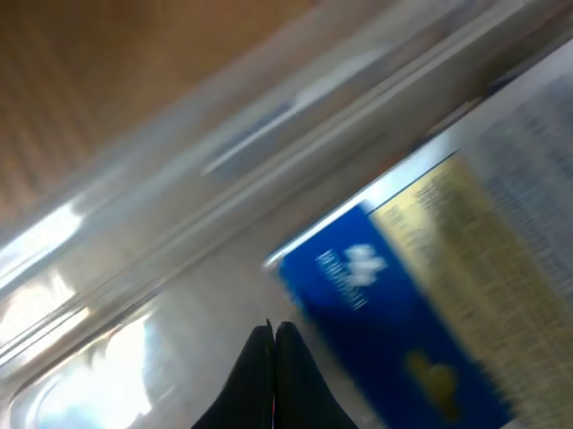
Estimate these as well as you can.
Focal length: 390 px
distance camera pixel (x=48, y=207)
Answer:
Estimated at 129 mm.
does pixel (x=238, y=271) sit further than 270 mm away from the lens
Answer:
No.
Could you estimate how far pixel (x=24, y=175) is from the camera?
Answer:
The depth is 128 mm.
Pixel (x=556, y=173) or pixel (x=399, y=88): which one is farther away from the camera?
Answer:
Pixel (x=399, y=88) lies farther out.
